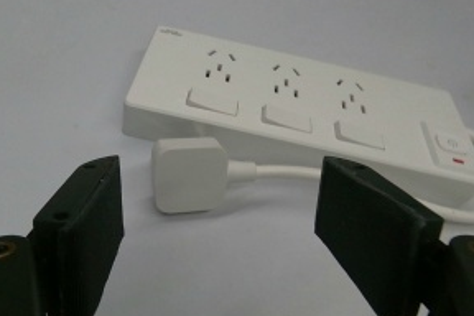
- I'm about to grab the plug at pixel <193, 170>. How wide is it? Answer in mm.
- 36 mm
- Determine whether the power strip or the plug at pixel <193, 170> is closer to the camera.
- The plug
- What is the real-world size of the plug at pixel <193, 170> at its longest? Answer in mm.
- 52 mm
